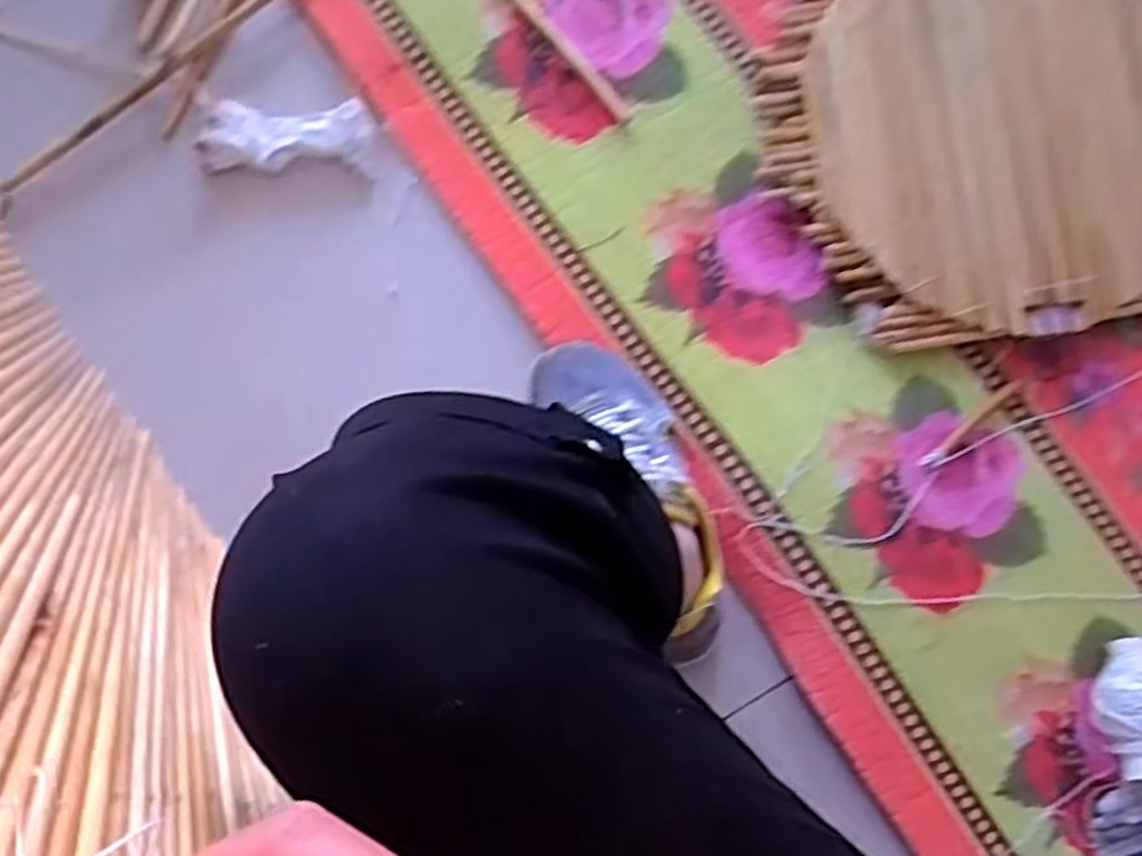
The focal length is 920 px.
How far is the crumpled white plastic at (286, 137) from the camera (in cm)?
74.1
